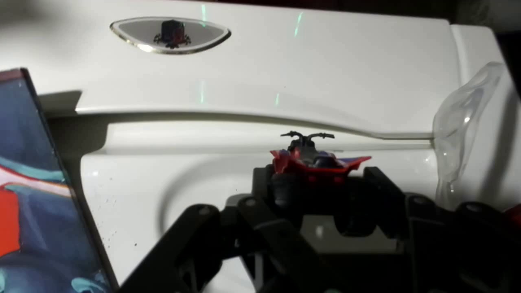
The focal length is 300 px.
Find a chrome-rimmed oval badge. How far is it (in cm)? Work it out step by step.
Position in the image: (195, 37)
Opposite edges: (114, 33), (227, 38)
Span in the image = √((227 - 114)² + (38 - 33)²) = 113 px
True span ≈ 9.0 cm
Depth = focal length · true span / span in the image = 300 · 9.0 / 113 = 23.9 cm
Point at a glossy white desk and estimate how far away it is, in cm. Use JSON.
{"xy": [346, 73], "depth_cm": 26.0}
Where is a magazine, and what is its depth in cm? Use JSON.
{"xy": [36, 138], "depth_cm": 19.0}
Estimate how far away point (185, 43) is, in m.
0.24
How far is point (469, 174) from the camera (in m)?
0.25
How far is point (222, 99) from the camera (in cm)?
22.7
